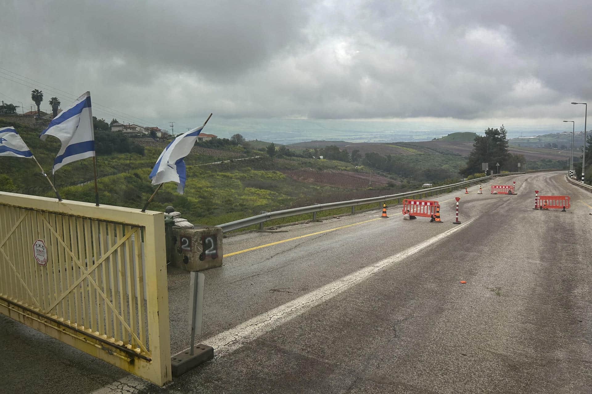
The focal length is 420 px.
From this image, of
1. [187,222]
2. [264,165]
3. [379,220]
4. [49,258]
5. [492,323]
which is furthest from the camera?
[264,165]

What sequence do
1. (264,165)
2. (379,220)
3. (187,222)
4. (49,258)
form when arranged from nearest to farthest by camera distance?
1. (49,258)
2. (187,222)
3. (379,220)
4. (264,165)

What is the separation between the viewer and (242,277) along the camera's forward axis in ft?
25.1

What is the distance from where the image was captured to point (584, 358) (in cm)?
461

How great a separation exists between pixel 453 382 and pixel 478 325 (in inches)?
69.0

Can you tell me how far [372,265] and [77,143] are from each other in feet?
20.0

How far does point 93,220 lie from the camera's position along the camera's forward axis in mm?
4160

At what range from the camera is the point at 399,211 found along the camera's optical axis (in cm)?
2128

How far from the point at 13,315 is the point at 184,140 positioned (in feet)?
10.7

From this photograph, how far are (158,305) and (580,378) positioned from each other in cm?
412

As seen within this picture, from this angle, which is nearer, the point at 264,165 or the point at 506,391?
the point at 506,391

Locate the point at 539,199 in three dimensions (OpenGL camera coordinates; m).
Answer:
(12.90, -0.12, -22.50)

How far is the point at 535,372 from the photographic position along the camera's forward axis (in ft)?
14.0

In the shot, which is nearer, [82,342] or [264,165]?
[82,342]

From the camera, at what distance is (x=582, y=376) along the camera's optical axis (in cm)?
420

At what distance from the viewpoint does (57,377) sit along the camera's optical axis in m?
4.02

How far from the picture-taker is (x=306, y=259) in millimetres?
9305

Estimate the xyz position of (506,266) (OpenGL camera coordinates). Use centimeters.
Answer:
(442, -147, -892)

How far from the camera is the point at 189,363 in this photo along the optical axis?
13.6ft

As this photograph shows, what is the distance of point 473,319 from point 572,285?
10.2 ft

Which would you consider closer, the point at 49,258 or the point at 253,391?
the point at 253,391

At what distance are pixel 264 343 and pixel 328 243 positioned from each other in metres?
6.55

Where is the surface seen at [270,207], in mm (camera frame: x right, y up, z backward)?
(-1826, -795, -30859)
